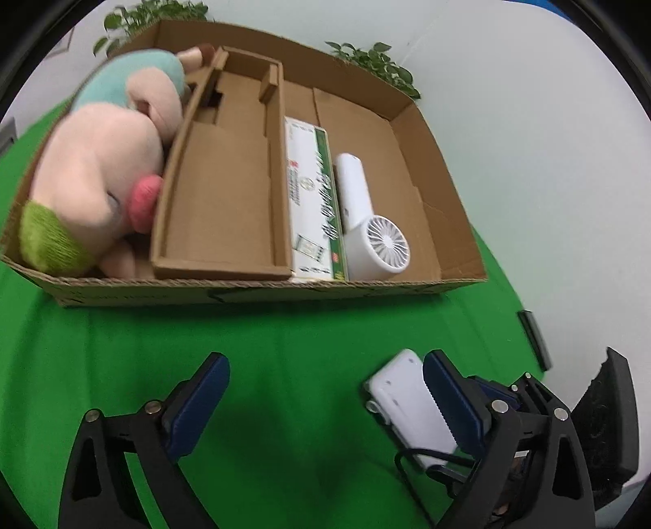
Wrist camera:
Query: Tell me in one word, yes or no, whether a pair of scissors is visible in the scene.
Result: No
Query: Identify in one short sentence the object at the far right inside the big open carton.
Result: It is a white handheld fan.
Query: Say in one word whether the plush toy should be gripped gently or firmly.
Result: Gently
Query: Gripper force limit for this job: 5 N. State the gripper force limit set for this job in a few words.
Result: 5 N
Query: Compared with the surface at (335, 86), is the cardboard box at pixel (261, 291) farther from the camera? (yes/no)
Result: no
Query: The surface at (515, 209) is how far from the camera in mm? Tell me briefly.
Result: Estimated at 561 millimetres.
Query: I want the one farther from the camera, the green-white carton at pixel (313, 200) or the surface at (168, 264). Answer in a sentence.
Result: The green-white carton at pixel (313, 200) is further away.
